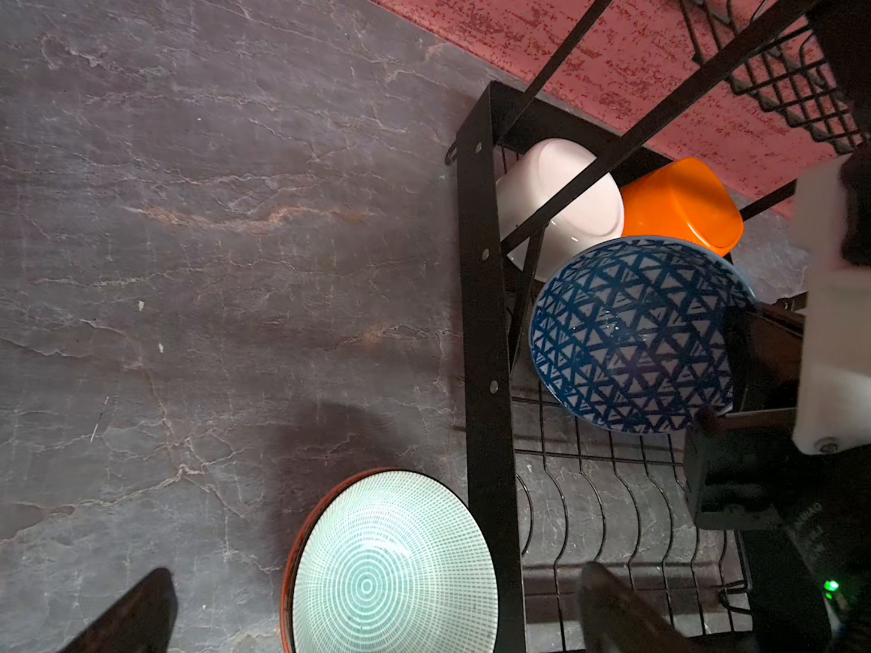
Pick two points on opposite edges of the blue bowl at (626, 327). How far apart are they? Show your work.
Physical span ≈ 11.5 cm
Edges: (614, 430), (661, 237)
Span in pixels = sqrt((661 - 614)^2 + (430 - 237)^2) = 199 px
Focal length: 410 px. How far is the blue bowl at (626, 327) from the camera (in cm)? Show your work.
Distance = focal length * physical span / span in pixels = 410 * 11.5 / 199 = 23.7 cm
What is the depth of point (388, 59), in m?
0.405
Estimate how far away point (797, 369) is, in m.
0.159
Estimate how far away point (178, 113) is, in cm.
30.7
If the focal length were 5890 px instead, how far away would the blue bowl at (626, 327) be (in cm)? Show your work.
Distance = focal length * physical span / span in pixels = 5890 * 11.5 / 199 = 340.4 cm
